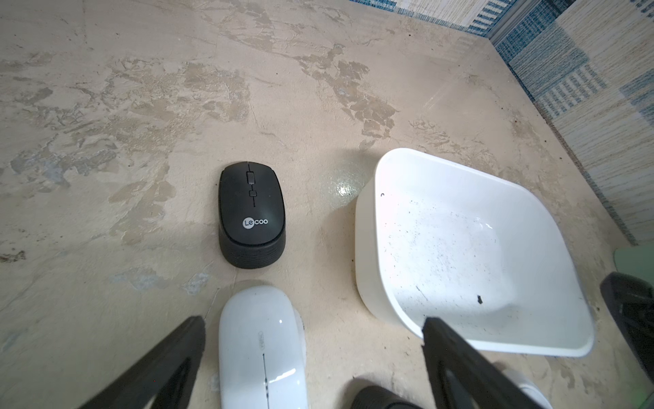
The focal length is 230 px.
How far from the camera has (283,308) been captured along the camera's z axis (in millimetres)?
176

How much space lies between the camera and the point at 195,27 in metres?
0.29

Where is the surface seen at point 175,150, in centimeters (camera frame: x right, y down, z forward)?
(-13.7, -4.3, 22.2)

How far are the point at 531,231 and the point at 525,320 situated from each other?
0.318ft

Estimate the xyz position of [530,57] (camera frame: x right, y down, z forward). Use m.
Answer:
(0.585, -0.364, 0.627)

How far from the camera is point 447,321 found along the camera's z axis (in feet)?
0.79

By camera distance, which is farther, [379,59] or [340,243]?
[379,59]

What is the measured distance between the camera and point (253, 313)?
16.9cm

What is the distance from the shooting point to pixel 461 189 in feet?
0.89

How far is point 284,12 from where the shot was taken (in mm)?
367

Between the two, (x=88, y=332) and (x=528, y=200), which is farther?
(x=528, y=200)

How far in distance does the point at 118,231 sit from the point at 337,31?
0.41 meters

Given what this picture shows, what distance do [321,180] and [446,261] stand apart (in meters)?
0.17

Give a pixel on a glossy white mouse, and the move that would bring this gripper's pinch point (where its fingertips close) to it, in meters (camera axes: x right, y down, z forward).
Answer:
(262, 346), offset (-0.038, 0.044, 0.060)

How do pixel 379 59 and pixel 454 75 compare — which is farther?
pixel 454 75

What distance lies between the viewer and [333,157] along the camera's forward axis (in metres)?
0.28

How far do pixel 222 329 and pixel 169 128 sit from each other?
0.607ft

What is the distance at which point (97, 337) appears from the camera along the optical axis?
0.15m
